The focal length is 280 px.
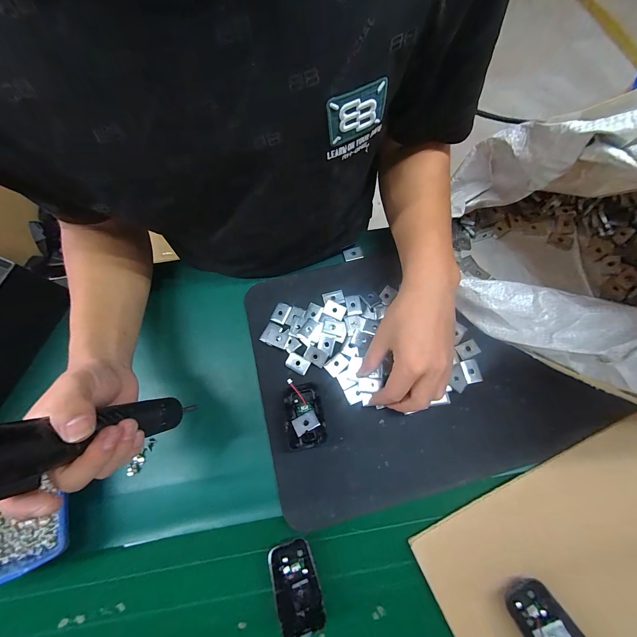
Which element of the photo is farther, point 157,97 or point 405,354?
point 405,354

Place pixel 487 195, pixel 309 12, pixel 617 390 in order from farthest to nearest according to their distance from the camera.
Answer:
pixel 487 195 > pixel 617 390 > pixel 309 12

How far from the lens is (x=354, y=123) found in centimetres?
19.9

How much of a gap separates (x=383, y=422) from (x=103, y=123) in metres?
0.36

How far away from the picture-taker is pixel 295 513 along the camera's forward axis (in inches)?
11.61

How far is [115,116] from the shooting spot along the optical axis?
0.17m

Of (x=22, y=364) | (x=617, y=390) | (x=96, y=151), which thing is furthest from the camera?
(x=22, y=364)

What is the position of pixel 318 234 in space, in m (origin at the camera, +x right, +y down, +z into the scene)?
(0.000, -0.100, 0.327)

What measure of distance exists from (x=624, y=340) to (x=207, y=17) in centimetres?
38.6

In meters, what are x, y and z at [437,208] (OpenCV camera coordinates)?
(0.125, -0.116, 0.290)

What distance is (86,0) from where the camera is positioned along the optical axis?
5.23 inches

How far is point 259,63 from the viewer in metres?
0.16

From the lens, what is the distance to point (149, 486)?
0.32 metres

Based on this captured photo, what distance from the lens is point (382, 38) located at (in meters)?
0.17

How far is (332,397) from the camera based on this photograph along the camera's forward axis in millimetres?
336

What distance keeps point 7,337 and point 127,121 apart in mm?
437

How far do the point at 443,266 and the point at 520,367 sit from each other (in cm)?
18.8

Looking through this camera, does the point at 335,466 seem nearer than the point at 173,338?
Yes

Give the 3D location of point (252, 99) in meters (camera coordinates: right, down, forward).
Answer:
(-0.042, -0.139, 0.174)

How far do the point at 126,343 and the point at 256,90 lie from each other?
269 millimetres

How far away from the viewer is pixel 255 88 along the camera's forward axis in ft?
0.56

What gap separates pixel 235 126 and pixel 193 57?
3.9cm

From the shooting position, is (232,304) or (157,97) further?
(232,304)
